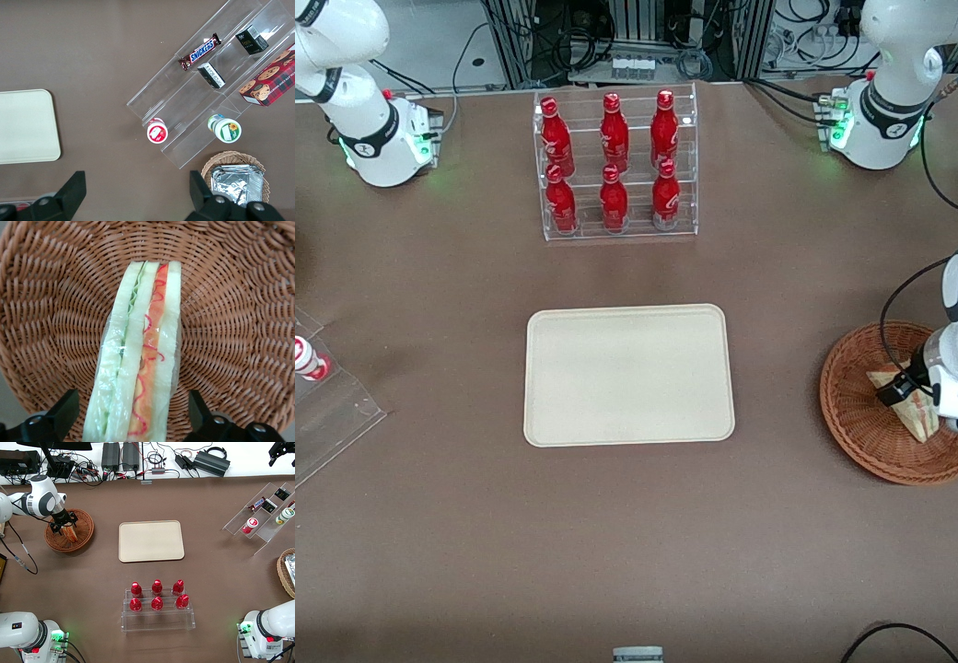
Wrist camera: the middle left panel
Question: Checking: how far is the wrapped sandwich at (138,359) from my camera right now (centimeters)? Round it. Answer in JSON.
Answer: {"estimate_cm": 12}

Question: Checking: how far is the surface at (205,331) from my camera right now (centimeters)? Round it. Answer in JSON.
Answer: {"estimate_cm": 20}

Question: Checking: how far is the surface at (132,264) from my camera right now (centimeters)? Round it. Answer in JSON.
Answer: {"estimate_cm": 17}

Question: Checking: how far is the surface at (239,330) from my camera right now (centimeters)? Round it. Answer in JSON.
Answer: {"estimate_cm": 19}

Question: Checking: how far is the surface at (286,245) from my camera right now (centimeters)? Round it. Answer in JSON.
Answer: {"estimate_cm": 14}

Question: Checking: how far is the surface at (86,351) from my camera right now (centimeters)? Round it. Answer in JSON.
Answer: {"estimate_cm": 22}

